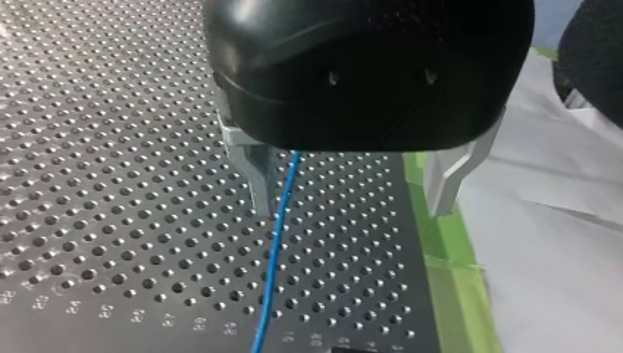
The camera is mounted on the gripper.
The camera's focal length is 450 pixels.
### Distance of the surface at (112,113) from the lens? A rough figure will do. Don't use digits.
Seventeen inches.

### Determine the distance from the surface at (274,314) to the surface at (570,36). A rough figure will do. Don't use digits.
Twenty-eight inches.

### Say whether the surface at (274,314) is located less than 5 inches from the camera that shot this. True or false?
False.

### The surface at (131,269) — depth? A rough figure will do. Don't use digits.
Twelve inches.

### distance camera the surface at (466,319)
A rough figure will do. Don't use digits.
Fourteen inches.

### What depth does the camera see the surface at (570,36) at? A rough figure will do. Don't use digits.
Thirty inches.

### Distance between the surface at (85,178) and the surface at (466,319) please
A rough figure will do. Don't use digits.
Thirteen inches.

### Where along the depth axis is the surface at (153,147), counting from the camera? A rough figure will do. Don't use digits.
Sixteen inches.

